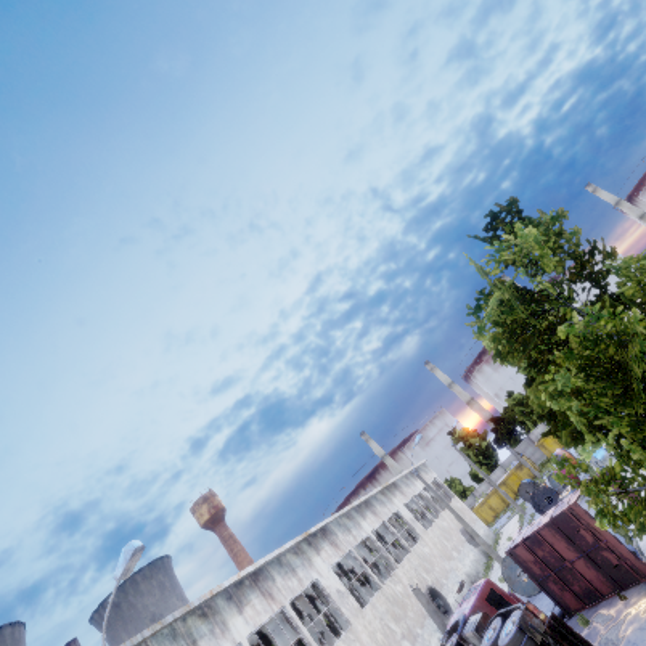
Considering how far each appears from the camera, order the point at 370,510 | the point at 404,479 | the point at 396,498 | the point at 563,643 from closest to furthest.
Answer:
the point at 563,643
the point at 370,510
the point at 396,498
the point at 404,479

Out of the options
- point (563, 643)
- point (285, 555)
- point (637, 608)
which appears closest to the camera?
point (563, 643)

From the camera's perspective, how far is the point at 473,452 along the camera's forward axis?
85078 millimetres

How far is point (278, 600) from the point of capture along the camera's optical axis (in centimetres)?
2630

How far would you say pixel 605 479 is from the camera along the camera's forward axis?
951 centimetres

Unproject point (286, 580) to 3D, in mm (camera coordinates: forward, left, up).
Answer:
(27903, 2111, -12597)

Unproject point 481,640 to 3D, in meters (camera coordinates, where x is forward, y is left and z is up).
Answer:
(21.07, -5.29, -10.93)

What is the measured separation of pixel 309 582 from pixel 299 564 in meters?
0.97

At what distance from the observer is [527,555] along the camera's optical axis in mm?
25674

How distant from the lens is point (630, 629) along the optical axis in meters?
20.3

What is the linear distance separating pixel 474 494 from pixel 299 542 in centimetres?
5775

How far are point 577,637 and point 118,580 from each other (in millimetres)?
14036

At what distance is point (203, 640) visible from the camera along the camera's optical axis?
69.2 feet

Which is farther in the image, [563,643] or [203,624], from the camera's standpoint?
[203,624]

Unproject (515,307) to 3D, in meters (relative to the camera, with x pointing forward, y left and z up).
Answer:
(10.11, -3.43, 0.38)

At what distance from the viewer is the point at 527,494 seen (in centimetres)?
5922

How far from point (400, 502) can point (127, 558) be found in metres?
39.7

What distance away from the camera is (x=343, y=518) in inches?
1499

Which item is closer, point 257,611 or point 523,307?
point 523,307

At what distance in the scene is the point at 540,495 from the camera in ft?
148

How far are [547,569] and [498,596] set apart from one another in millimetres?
2353

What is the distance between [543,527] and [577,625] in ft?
12.2

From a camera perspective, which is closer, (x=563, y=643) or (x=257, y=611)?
(x=563, y=643)
